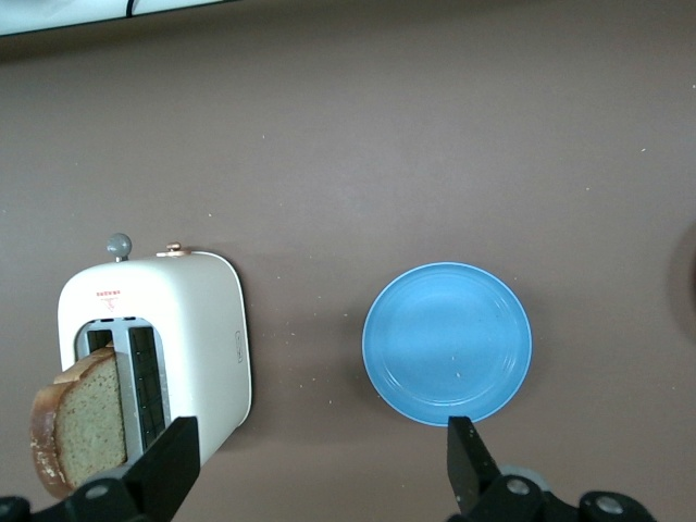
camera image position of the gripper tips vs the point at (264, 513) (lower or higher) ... higher
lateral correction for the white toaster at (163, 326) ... left
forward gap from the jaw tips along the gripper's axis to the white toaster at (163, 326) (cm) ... 22.1
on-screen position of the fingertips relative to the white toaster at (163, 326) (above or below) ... below
